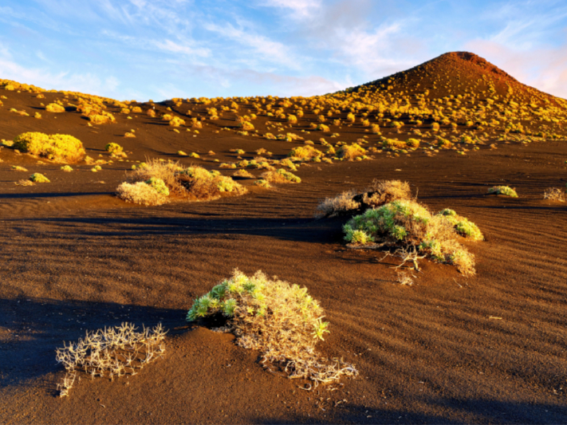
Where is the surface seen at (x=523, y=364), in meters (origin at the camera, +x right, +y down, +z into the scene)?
(2.15, 1.36, 3.19)

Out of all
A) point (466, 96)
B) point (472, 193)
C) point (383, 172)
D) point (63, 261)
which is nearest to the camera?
point (63, 261)

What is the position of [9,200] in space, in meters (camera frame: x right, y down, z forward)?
(-8.57, -0.38, 11.65)

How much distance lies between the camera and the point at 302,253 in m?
6.18

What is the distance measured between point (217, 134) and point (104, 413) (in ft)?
114

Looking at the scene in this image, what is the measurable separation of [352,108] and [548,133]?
23048 millimetres

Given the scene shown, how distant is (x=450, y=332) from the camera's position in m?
3.73

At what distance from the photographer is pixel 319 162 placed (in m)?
23.6

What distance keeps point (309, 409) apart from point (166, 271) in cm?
352

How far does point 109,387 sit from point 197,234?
5.00 meters

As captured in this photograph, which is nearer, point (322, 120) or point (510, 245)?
point (510, 245)

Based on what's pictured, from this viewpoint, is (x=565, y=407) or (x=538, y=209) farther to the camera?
(x=538, y=209)

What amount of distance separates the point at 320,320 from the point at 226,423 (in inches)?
52.0

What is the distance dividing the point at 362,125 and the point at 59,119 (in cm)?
3059

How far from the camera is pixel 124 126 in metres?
34.3

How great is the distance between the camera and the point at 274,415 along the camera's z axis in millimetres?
2493

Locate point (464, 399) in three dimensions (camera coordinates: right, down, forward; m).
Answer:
(1.37, 1.41, 2.72)

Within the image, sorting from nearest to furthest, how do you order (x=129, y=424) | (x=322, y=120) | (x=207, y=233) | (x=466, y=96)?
(x=129, y=424), (x=207, y=233), (x=322, y=120), (x=466, y=96)

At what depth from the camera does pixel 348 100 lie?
59.2 m

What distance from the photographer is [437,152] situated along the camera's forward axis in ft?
83.2

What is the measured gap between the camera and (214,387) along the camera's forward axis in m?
2.72

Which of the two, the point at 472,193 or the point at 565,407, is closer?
the point at 565,407

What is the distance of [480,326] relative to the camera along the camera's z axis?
3890mm
